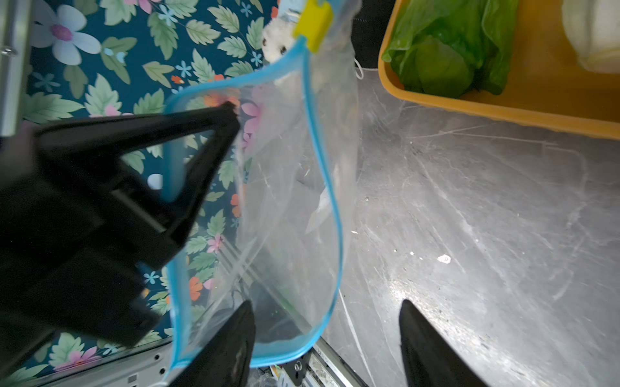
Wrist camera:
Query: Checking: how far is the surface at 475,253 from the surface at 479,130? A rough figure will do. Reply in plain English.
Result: Somewhere around 0.12 metres.
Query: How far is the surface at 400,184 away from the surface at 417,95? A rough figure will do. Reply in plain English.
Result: approx 0.11 metres
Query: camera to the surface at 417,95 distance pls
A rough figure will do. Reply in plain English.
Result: Roughly 0.21 metres from the viewpoint.
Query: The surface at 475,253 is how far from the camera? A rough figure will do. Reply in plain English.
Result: Approximately 0.22 metres.
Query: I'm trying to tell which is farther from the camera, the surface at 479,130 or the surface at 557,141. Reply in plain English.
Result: It's the surface at 479,130.
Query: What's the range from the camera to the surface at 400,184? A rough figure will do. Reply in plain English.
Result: I'd estimate 0.28 metres.
